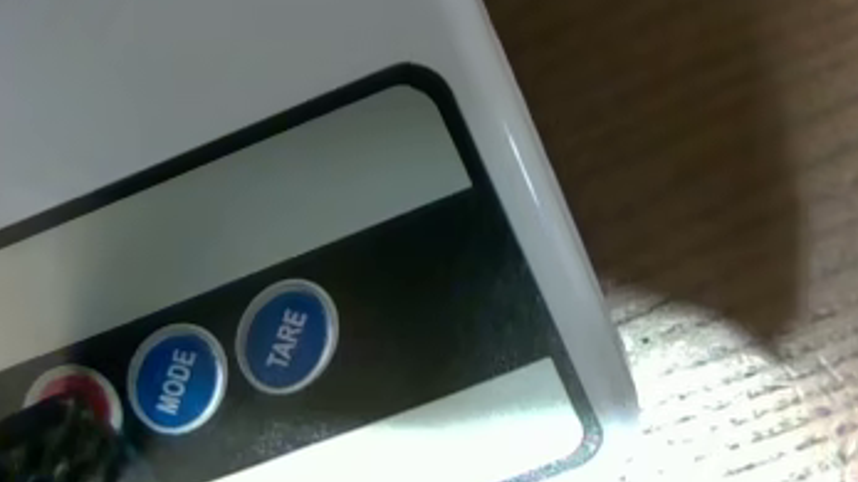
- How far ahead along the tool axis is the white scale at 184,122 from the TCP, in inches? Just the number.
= 0.2
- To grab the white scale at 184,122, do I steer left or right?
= left
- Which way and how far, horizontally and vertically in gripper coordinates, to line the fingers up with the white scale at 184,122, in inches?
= left by 1.2, up by 1.6
